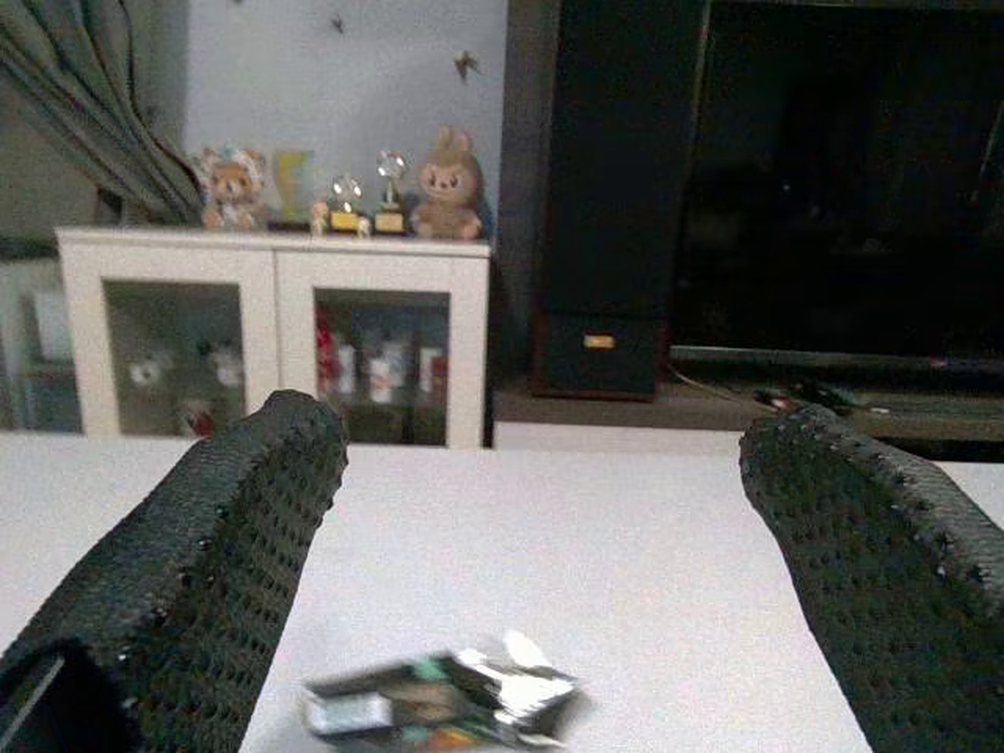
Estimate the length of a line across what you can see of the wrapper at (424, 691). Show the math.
True size ≈ 13.6 cm
Edges: (303, 693), (579, 689)
Apparent size = √((579 - 303)² + (693 - 689)²) = 276 px
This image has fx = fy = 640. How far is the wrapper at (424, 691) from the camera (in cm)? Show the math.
Distance = focal length × true size / apparent size = 640 × 13.6 / 276 = 31.5 cm
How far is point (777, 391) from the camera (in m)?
1.147
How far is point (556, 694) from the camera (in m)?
0.314
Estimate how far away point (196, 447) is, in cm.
7.9
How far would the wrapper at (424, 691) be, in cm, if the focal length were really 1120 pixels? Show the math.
Distance = focal length × true size / apparent size = 1120 × 13.6 / 276 = 55.2 cm
